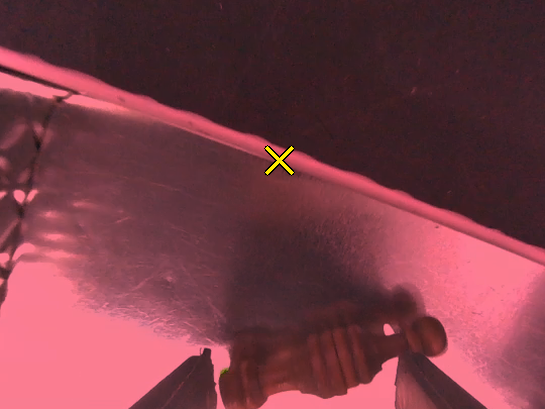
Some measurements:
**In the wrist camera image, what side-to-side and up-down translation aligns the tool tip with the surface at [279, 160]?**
left: 0.5 cm and up: 5.7 cm

